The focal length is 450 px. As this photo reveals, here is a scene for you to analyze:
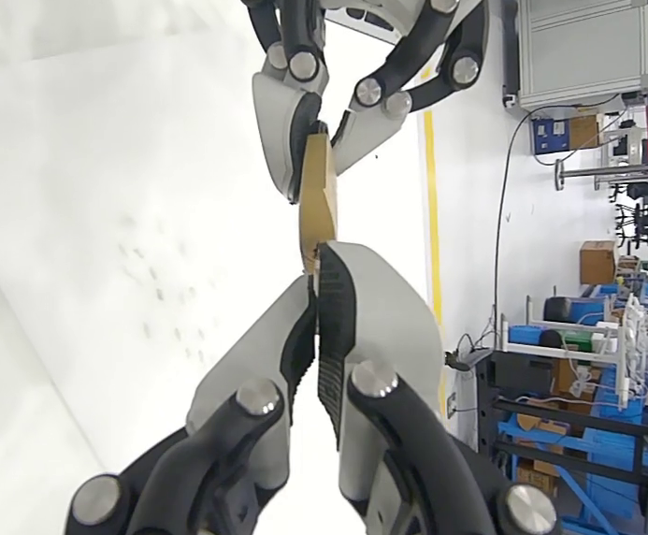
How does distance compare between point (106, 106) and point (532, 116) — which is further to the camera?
point (532, 116)

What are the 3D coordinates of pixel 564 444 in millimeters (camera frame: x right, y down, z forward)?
(1343, 981, 2501)

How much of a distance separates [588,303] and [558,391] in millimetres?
1774

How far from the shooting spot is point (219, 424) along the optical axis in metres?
0.080

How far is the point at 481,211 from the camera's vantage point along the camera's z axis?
2819mm

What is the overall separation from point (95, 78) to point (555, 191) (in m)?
4.703

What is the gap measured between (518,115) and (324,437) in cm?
351.4

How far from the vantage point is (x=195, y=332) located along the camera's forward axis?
0.299 meters

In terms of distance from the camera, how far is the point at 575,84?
2.881 metres

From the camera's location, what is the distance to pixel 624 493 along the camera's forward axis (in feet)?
7.788

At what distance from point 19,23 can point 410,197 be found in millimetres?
414

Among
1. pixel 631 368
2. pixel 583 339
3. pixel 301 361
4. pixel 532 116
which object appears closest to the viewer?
pixel 301 361

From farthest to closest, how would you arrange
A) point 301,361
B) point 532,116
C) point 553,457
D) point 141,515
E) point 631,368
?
point 532,116, point 631,368, point 553,457, point 301,361, point 141,515

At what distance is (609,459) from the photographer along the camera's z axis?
2.383m

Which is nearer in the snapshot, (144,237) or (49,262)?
(49,262)

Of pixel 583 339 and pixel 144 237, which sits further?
pixel 583 339

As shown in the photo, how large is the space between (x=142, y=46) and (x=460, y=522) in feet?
0.961

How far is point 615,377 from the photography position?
2774 mm

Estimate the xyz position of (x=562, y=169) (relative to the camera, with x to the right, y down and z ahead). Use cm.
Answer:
(229.7, -93.3, 439.0)

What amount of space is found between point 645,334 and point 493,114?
5.417 ft

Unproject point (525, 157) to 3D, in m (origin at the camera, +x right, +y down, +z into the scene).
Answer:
(1.550, -0.838, 3.502)

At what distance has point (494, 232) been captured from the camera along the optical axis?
3013 mm

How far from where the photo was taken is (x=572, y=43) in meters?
2.849
